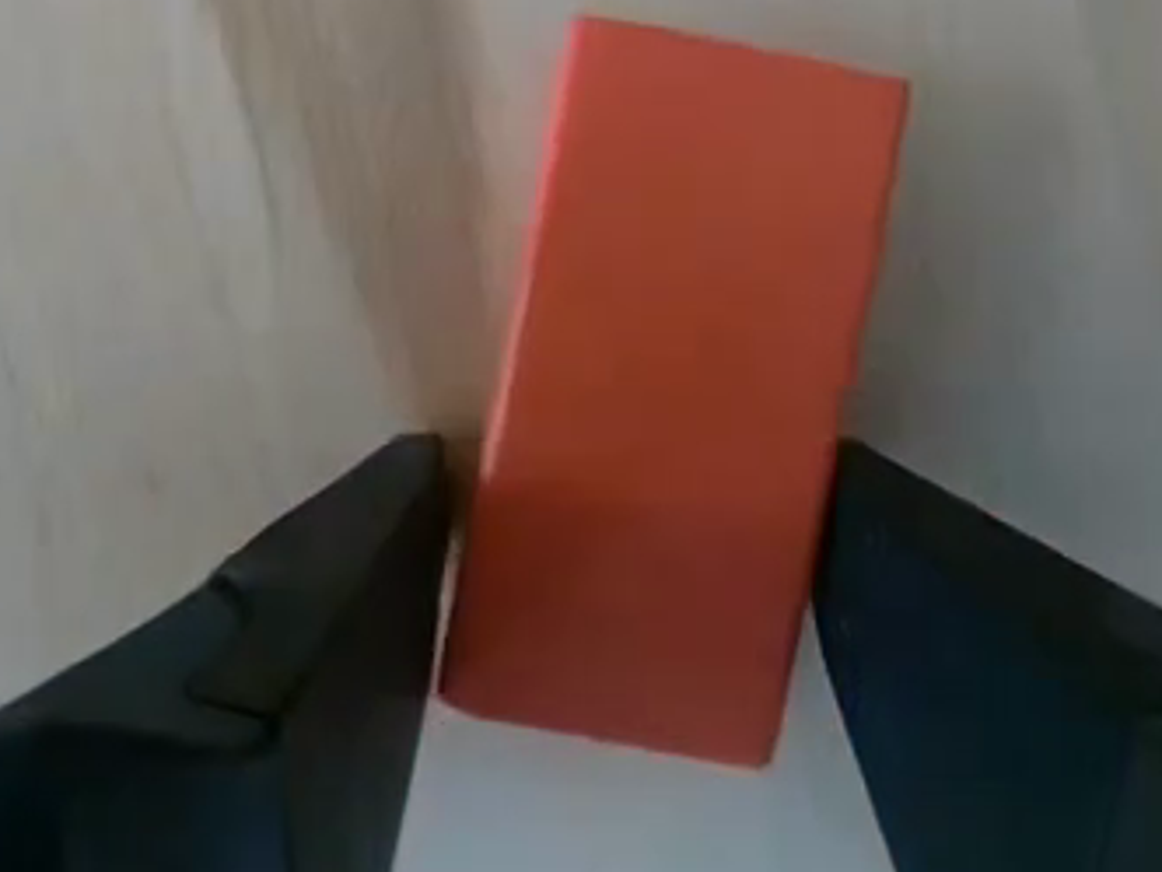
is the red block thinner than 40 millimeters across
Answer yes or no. yes
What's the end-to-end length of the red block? about 58 millimeters
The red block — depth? about 92 millimeters
